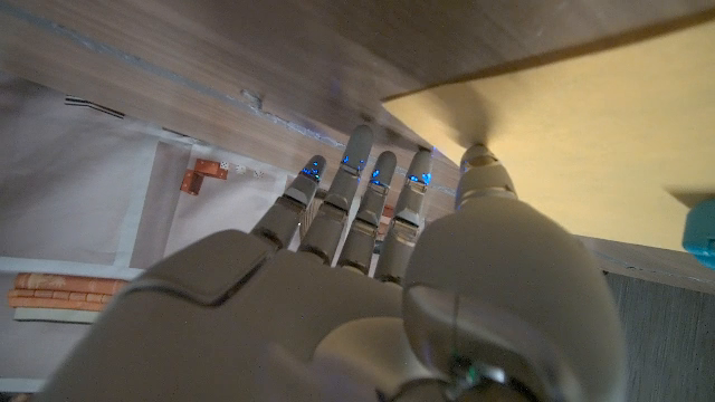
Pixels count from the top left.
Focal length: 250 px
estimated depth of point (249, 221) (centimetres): 41.6
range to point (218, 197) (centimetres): 40.0
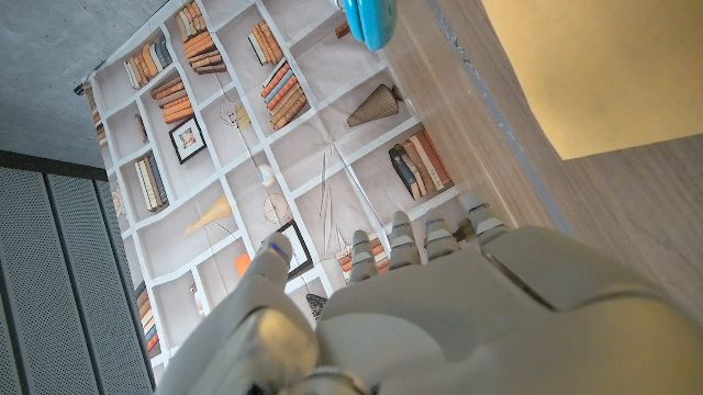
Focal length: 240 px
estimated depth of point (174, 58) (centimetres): 70.3
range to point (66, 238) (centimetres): 107.3
